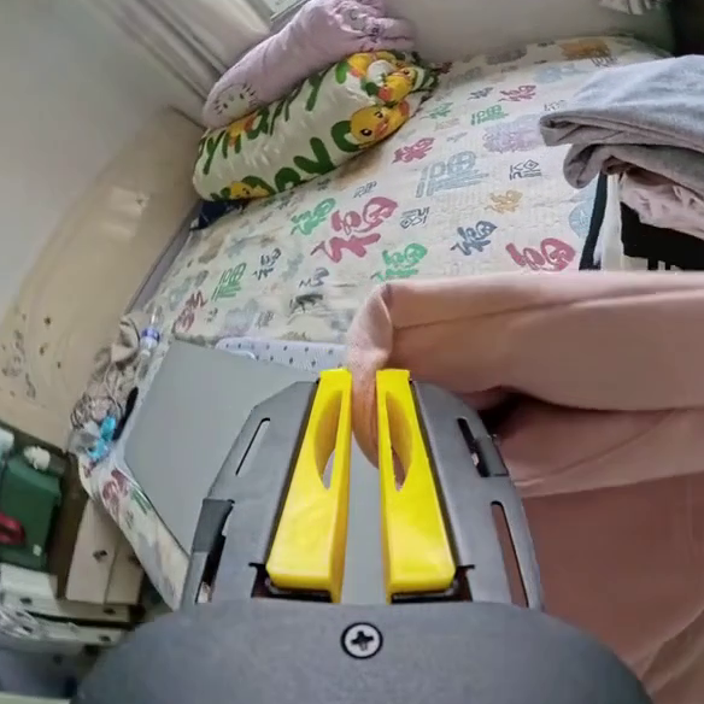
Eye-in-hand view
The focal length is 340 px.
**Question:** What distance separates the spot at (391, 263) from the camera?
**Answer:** 71.2 centimeters

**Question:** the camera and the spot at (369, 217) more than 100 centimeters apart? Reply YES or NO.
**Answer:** NO

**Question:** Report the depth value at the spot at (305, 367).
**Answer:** 69.4 centimeters

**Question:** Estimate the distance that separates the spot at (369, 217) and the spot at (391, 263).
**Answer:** 21.6 centimeters

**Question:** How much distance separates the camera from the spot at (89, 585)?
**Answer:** 98.6 centimeters

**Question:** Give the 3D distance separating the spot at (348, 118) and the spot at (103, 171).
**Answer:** 150.3 centimeters

